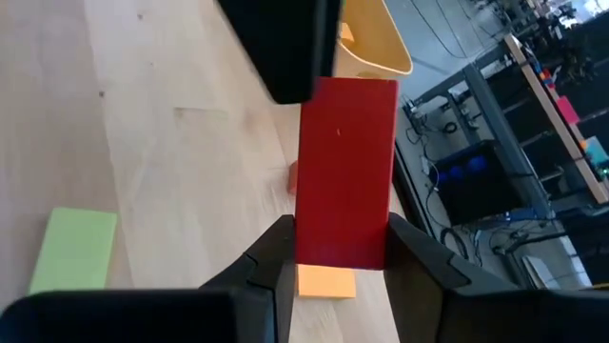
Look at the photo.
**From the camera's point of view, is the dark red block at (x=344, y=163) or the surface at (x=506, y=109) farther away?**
the surface at (x=506, y=109)

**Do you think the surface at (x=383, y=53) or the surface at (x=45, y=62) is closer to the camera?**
the surface at (x=45, y=62)

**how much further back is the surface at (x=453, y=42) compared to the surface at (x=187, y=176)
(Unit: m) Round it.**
3.4 m

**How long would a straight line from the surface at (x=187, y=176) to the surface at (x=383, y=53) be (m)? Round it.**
0.3 m

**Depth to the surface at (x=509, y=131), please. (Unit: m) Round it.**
2.2 m

